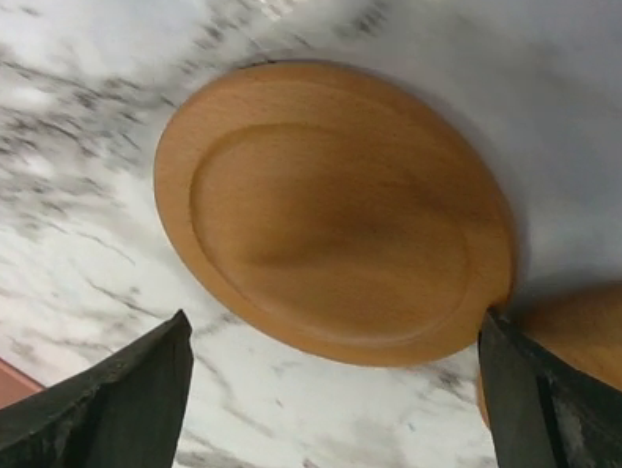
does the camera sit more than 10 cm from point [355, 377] yep
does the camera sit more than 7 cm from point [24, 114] yep
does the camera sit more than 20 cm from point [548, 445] nope
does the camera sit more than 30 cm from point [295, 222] nope
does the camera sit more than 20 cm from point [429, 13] nope
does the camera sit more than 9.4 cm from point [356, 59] yep
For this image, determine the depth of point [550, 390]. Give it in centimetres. 9.4
